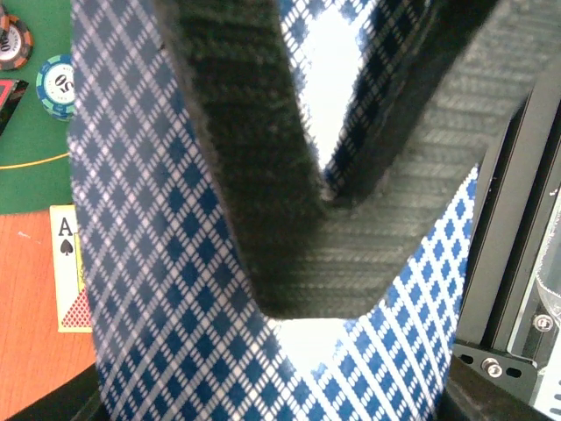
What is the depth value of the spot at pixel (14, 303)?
267 millimeters.
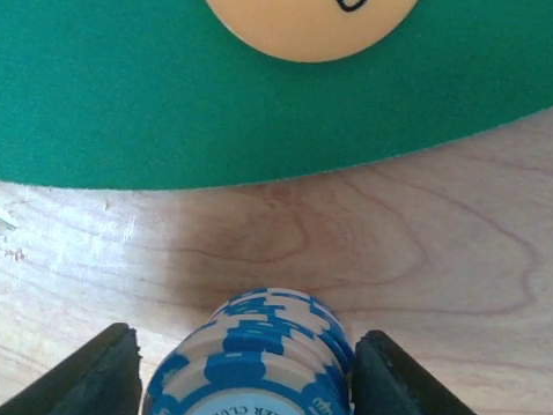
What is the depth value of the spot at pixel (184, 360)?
82 millimeters.
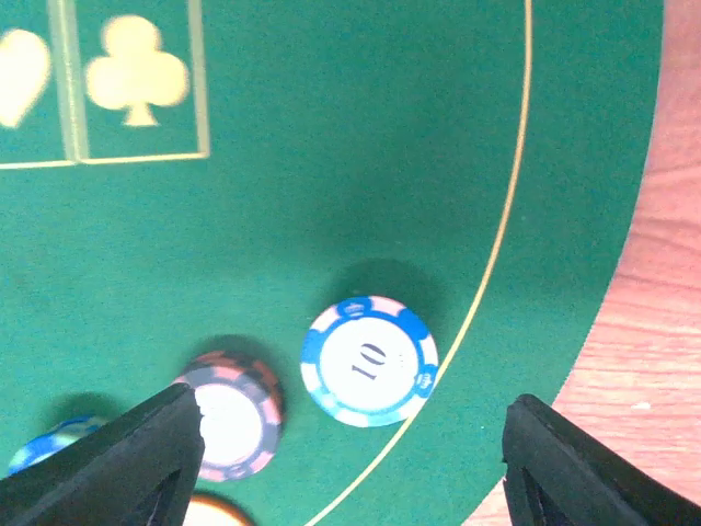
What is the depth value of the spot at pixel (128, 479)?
66 millimeters.
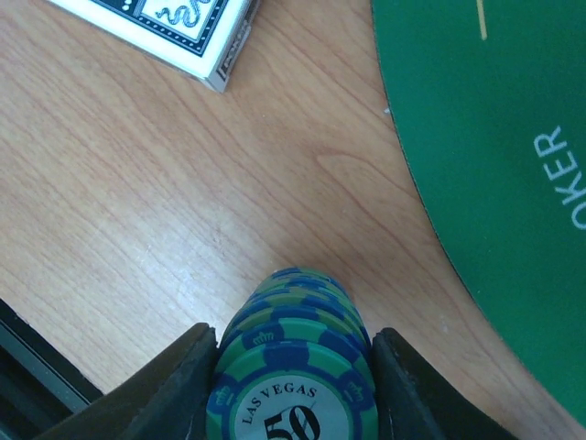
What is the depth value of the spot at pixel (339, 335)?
82 millimeters.
